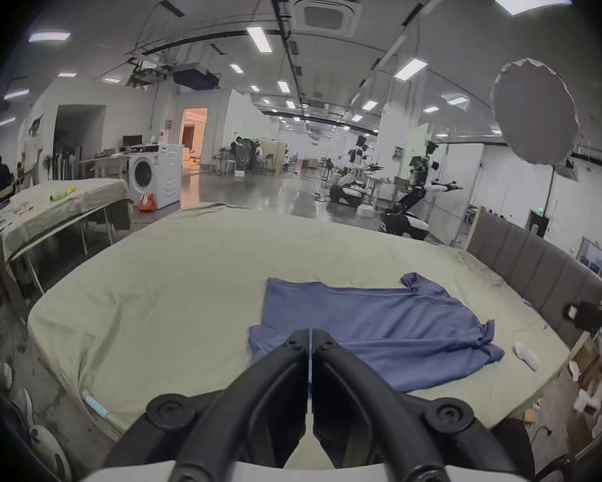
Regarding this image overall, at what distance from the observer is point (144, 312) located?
33.0 cm

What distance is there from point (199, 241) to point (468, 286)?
45.59 inches

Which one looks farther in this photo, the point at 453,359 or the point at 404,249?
the point at 404,249

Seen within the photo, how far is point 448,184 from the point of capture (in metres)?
2.227

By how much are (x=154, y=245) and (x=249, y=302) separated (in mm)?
449

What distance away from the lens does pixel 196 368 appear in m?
0.259

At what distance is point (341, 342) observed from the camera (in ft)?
1.190

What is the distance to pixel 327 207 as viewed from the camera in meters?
3.762

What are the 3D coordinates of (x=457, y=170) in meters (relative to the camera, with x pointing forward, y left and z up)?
(2.490, -2.567, 1.199)

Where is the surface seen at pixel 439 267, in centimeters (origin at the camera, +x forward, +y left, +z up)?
(82.6, -68.5, -13.2)

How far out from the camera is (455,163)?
100.31 inches

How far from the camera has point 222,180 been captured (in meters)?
4.858

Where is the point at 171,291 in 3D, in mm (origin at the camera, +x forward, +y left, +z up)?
(417, 319, -121)

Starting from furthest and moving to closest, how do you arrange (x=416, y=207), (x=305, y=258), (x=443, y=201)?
(x=416, y=207), (x=443, y=201), (x=305, y=258)

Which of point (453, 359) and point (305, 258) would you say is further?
point (305, 258)

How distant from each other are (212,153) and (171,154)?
500.3 centimetres

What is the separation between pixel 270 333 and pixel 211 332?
0.117 m

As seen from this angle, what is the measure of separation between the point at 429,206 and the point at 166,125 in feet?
28.276

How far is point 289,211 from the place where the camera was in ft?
10.077

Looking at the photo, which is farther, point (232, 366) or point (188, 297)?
point (188, 297)

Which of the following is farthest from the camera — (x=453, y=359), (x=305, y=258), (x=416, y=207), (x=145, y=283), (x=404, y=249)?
(x=416, y=207)

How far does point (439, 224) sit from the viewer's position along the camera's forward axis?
2923 millimetres

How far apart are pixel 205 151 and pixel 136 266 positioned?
24.602 feet
